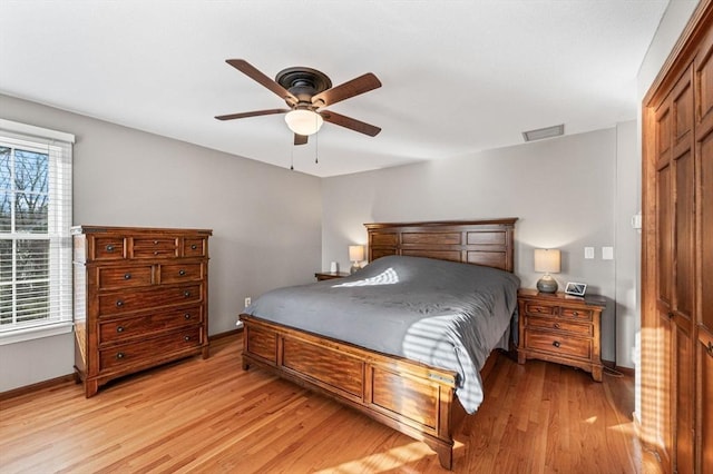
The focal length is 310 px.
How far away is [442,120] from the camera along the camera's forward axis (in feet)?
9.71

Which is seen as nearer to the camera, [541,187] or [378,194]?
[541,187]

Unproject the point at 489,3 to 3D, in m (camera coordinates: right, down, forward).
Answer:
(0.64, -1.13, 1.49)

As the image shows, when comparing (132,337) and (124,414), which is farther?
(132,337)

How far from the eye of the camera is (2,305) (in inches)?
97.7

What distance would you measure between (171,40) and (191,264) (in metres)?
2.10

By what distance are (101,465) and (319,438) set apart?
1252 millimetres

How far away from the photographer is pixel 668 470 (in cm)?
156

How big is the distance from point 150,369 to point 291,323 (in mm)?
1599

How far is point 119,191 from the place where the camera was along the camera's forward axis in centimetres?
312

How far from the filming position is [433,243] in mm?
4148

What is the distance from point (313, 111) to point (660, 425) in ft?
8.96

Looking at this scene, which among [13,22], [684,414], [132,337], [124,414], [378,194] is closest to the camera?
[684,414]

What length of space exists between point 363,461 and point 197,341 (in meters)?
2.26

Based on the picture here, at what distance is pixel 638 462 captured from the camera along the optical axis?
5.85ft

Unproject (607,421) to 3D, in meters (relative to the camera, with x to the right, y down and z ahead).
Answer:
(1.77, 1.30, 2.17)

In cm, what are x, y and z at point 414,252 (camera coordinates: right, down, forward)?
(82, 21, 432)

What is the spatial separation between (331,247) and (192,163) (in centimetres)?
257

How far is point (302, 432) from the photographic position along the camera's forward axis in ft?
6.89

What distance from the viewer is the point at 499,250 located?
3.68 m

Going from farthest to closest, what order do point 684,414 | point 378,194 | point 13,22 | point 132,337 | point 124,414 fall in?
point 378,194, point 132,337, point 124,414, point 13,22, point 684,414

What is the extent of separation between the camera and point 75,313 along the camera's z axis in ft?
9.11

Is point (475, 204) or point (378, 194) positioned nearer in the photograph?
point (475, 204)
